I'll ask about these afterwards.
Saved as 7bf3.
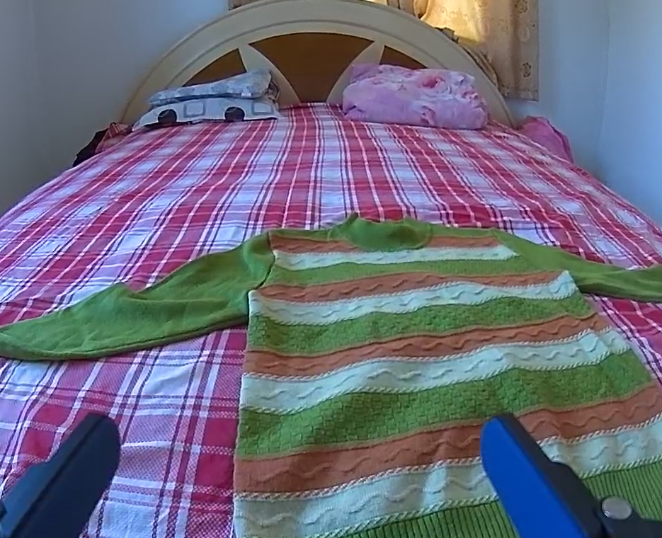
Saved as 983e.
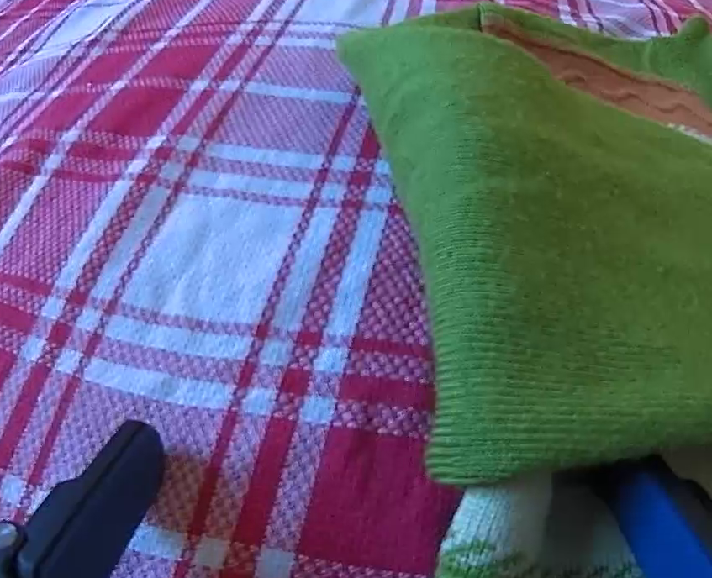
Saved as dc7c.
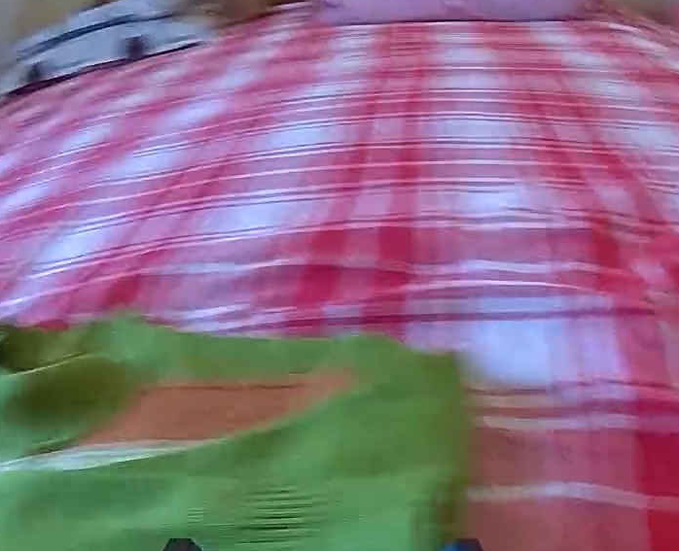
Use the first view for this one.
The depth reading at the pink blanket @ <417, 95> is 154.1 cm.
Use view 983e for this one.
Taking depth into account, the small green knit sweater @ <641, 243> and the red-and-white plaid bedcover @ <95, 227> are 15.5 cm apart.
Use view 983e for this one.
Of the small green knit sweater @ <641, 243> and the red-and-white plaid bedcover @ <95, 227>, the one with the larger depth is the red-and-white plaid bedcover.
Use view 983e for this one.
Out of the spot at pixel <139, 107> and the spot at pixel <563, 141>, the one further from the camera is the spot at pixel <139, 107>.
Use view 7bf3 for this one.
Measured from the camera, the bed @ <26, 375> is 35.3 cm away.
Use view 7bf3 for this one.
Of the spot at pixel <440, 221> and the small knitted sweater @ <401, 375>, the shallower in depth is the small knitted sweater @ <401, 375>.
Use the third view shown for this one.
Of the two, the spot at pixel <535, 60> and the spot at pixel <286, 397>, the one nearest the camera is the spot at pixel <286, 397>.
